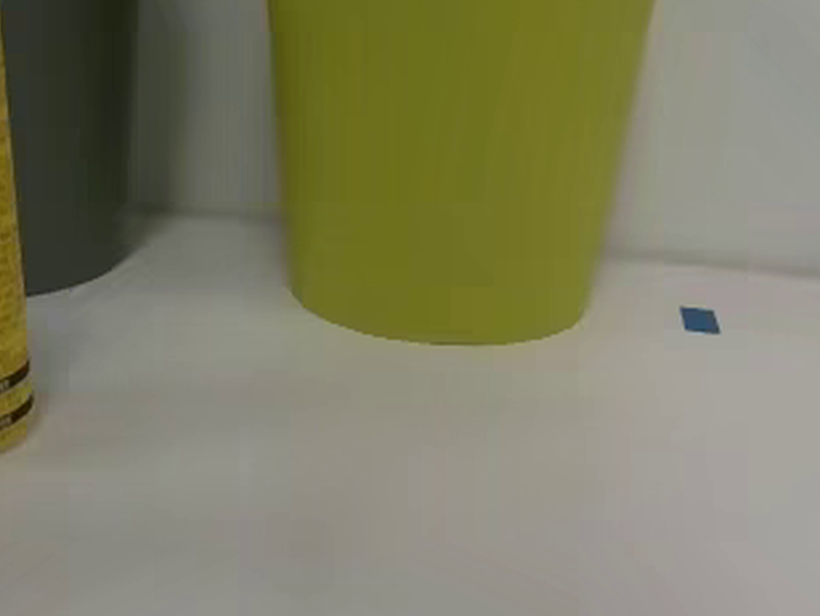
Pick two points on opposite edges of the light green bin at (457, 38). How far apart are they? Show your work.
True size ≈ 16.6 cm
Edges: (274, 52), (634, 85)
Size in pixels = sqrt((634 - 274)^2 + (85 - 52)^2) = 362 px
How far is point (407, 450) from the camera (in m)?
0.395
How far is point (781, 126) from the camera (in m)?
0.625
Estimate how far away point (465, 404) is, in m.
0.435
